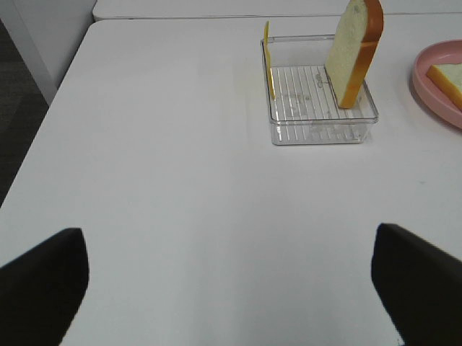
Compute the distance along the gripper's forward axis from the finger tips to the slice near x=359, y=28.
In the pointing direction, the distance still to close between the jaws and the slice near x=359, y=28 is 37.2cm.
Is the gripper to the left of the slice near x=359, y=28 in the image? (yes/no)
Yes
